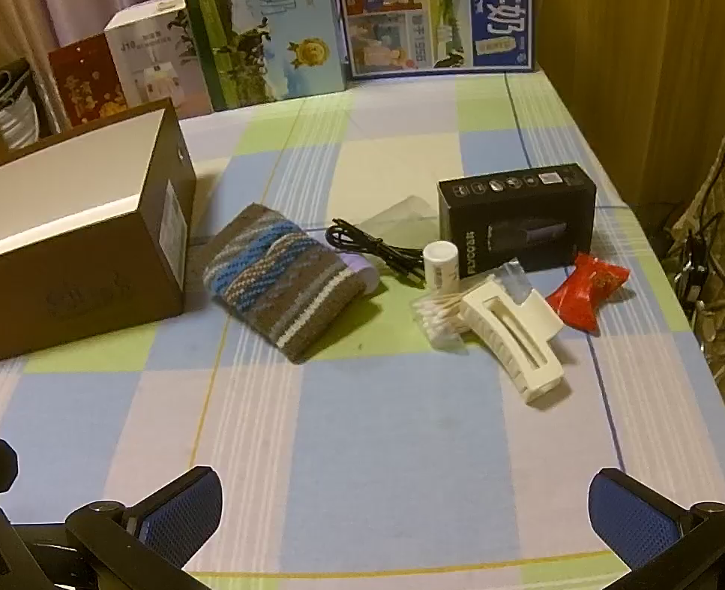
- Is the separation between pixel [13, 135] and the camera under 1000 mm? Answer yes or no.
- No.
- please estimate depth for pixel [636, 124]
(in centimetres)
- 93.1 cm.
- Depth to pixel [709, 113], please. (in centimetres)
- 89.5 cm.
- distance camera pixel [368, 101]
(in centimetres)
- 76.7 cm.
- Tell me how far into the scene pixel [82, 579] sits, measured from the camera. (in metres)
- 0.075 m.
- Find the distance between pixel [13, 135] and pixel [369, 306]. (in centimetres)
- 142.8 cm.
